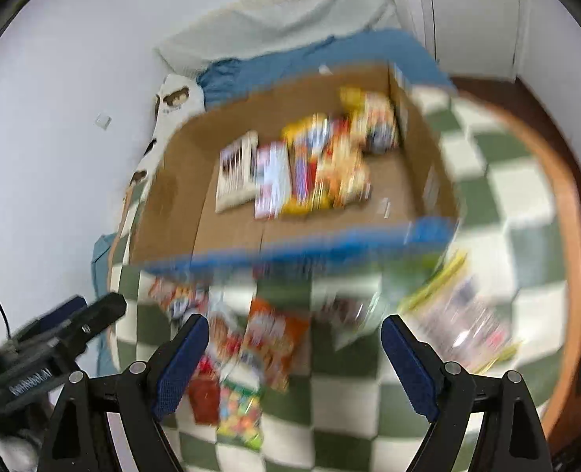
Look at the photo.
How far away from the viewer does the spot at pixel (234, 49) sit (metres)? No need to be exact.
1.14 m

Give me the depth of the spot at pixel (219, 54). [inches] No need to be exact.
46 in

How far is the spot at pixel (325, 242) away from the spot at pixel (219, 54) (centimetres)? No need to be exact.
159 cm

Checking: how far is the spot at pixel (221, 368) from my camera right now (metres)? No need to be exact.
0.28 m

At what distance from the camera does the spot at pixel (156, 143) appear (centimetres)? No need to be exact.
104 cm

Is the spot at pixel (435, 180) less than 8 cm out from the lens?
no

